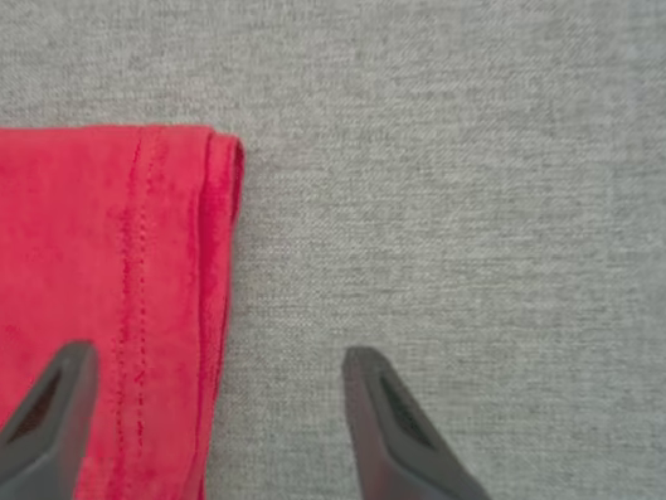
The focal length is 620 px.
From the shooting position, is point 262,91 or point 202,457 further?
point 262,91

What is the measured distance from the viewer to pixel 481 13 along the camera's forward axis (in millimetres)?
154

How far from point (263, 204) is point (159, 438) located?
0.194 ft

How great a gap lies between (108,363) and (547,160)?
0.106m

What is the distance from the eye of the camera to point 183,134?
0.133 metres

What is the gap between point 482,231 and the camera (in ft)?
0.482

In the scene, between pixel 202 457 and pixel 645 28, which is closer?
pixel 202 457

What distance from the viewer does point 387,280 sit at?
0.146 m

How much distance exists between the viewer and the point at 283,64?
152 millimetres

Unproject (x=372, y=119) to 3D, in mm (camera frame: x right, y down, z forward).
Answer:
(8, -30, 150)

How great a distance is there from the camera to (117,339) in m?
0.131

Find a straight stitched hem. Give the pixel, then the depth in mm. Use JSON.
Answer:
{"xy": [198, 357], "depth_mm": 130}

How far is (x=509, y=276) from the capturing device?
0.146m

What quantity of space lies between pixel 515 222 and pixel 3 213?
0.116m

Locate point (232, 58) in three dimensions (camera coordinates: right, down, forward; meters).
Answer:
(-0.024, -0.046, 0.152)

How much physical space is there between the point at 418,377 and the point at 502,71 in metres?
0.070

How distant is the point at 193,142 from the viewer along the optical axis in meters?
0.132

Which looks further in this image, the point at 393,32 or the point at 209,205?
the point at 393,32
